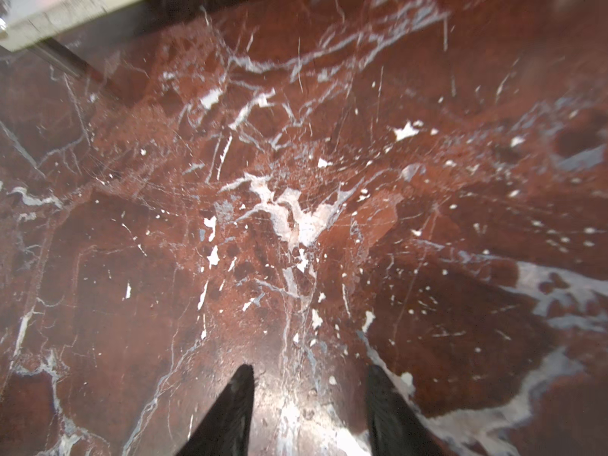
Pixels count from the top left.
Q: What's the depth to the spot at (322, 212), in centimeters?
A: 15.5
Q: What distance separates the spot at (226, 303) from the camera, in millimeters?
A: 167
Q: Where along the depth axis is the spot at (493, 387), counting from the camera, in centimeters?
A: 10.9
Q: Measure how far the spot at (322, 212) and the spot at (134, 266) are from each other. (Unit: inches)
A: 6.2
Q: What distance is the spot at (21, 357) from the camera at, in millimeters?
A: 236
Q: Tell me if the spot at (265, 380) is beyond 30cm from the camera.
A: no
